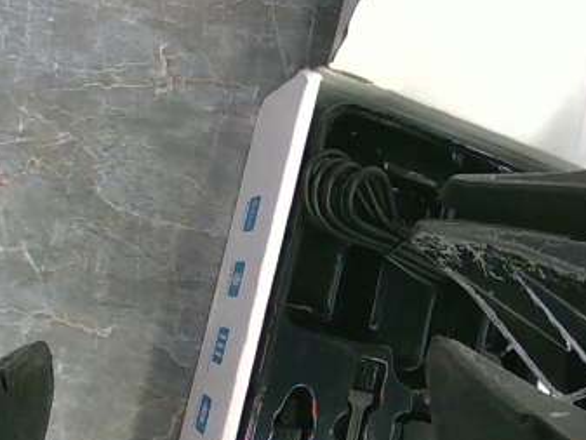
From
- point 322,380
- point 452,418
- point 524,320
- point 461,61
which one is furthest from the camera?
point 461,61

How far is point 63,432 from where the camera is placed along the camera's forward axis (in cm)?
28.9

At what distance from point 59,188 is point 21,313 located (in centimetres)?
5.7

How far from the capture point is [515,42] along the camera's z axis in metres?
0.32

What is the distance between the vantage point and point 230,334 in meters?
0.28

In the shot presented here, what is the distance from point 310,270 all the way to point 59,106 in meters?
0.13

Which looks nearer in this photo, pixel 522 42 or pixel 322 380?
pixel 322 380

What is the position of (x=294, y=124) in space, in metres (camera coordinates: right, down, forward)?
(0.000, -0.037, 0.275)

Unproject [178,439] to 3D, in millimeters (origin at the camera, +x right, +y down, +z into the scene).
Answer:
(-54, 102, 309)

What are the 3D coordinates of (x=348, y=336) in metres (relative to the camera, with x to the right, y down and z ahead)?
(0.023, 0.050, 0.291)

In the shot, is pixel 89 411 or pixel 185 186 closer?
pixel 89 411

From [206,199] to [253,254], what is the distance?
5.5cm

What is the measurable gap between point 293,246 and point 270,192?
0.079 ft

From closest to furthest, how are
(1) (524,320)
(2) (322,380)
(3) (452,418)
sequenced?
1. (3) (452,418)
2. (1) (524,320)
3. (2) (322,380)

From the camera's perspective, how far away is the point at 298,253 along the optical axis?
298mm

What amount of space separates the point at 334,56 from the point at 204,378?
5.77 inches

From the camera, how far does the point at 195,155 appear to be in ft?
1.05

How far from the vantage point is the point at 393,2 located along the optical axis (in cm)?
29.1

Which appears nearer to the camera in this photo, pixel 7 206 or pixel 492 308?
pixel 492 308

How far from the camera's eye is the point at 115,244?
0.994ft

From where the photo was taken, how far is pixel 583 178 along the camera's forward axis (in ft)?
0.78

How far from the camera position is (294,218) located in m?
0.28
